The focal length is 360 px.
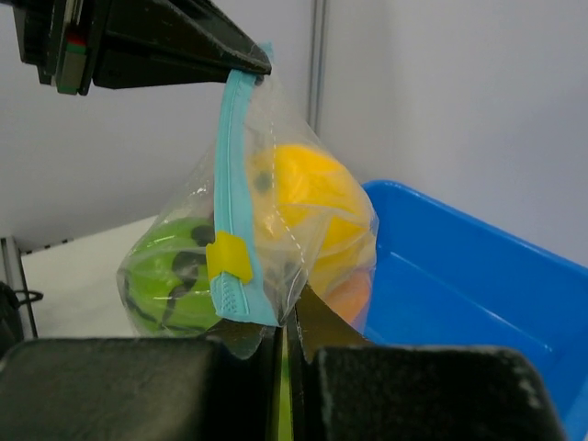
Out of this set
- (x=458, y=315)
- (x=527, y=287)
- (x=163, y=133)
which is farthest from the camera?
(x=163, y=133)

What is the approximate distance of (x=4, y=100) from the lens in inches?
22.51

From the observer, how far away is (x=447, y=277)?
59.2 cm

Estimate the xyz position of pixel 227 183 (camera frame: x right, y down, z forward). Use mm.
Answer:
(-23, -14, 124)

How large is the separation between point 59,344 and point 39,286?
66.6 cm

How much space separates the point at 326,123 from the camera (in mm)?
953

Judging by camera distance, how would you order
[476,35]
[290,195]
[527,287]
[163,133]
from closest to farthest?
[290,195]
[527,287]
[476,35]
[163,133]

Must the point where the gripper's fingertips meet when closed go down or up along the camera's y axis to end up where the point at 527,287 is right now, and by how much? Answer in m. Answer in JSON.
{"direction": "down", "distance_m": 0.069}

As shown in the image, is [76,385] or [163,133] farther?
[163,133]

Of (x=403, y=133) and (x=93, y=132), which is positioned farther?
(x=403, y=133)

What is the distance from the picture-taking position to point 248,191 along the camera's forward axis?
12.9 cm

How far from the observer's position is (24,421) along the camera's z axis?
0.03m

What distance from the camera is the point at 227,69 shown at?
0.576ft

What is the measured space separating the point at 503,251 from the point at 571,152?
189mm

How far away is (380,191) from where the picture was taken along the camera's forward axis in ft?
2.07

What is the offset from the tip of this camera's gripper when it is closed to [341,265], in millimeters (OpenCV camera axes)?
(25, -1, 15)

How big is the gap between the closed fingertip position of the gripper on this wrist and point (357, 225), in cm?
4.4

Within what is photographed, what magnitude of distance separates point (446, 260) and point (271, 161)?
0.51m

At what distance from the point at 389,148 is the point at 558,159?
33.2cm

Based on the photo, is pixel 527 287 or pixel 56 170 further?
pixel 56 170

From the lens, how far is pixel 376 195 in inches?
24.84

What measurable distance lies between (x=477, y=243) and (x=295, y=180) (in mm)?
477

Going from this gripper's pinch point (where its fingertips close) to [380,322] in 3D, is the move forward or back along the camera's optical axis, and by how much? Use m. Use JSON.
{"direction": "forward", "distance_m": 0.379}

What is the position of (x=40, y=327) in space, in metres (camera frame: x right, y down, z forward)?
(-0.357, 0.147, 0.501)

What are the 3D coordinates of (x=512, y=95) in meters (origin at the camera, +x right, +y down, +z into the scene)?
(0.354, -0.209, 0.578)

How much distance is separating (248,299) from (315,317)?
0.78 inches

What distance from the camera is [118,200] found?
75.9 centimetres
